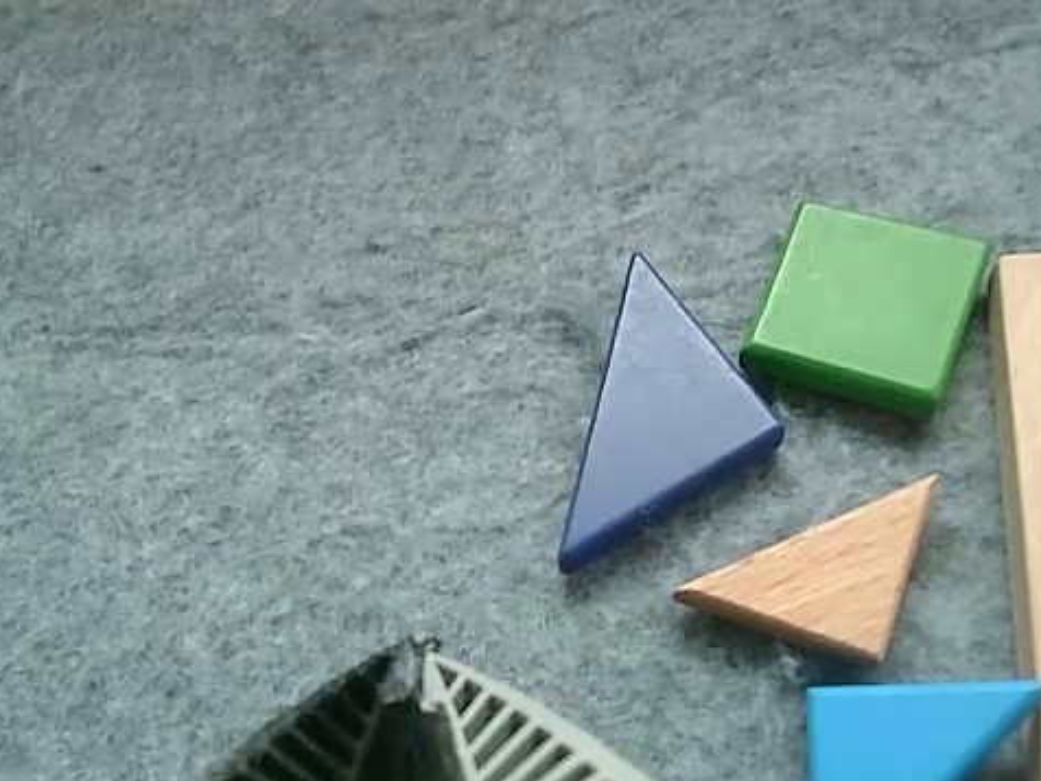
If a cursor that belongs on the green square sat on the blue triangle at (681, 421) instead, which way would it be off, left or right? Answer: left
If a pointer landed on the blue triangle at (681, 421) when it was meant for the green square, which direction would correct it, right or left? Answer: right
